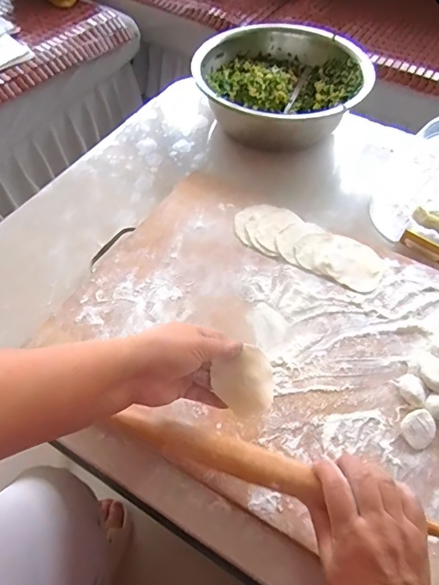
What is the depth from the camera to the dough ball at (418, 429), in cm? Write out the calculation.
Opposite edges: (418, 409), (418, 450)
Physical size parallel to the image plane ≈ 4.0 cm
Apparent size = 450 − 409 = 41 px
Focal length ≈ 430 px
Depth = focal length × physical size / apparent size = 430 × 4.0 / 41 = 42.0 cm
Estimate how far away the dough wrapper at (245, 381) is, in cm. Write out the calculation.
Opposite edges: (244, 344), (244, 417)
Physical size parallel to the image plane ≈ 6.8 cm
Apparent size = 417 − 344 = 73 px
Depth = focal length × physical size / apparent size = 430 × 6.8 / 73 = 40.1 cm
